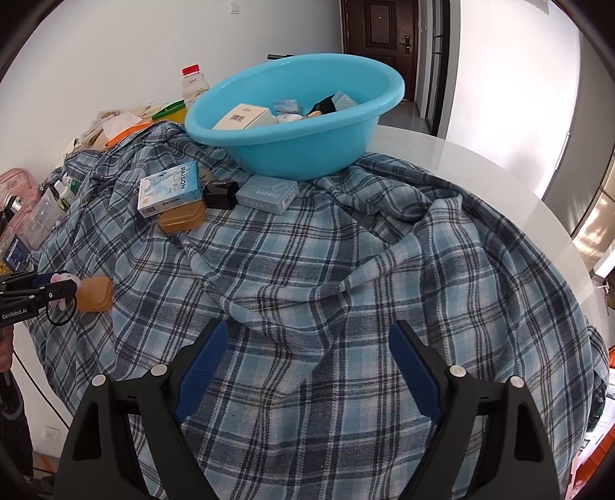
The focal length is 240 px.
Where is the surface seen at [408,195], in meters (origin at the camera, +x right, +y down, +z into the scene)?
(0.106, -0.065, 0.224)

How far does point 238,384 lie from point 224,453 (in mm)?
59

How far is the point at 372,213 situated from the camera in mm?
246

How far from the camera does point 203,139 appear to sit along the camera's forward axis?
21.2cm

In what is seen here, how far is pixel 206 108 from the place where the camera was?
28.3cm

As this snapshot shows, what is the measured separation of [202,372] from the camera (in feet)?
0.26

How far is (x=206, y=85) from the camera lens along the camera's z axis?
0.39 metres

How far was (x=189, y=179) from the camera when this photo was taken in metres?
0.26

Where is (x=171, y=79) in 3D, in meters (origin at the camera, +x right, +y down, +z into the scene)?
(-0.580, -0.765, 0.668)

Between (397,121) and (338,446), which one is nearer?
(338,446)

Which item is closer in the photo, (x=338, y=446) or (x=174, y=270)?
(x=338, y=446)

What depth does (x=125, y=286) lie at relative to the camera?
21.1cm

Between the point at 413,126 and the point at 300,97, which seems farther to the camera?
the point at 413,126

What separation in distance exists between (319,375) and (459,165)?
416mm

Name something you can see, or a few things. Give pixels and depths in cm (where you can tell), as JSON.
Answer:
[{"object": "small black box", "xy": [220, 194], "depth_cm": 26.9}, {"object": "plaid cloth", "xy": [346, 277]}, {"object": "round white table", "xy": [481, 165], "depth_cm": 34.5}, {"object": "grey-blue box", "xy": [267, 194], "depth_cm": 26.6}]

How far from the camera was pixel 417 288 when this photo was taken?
19.3 cm

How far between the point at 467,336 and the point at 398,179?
20.6 centimetres

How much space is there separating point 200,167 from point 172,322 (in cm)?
27.6
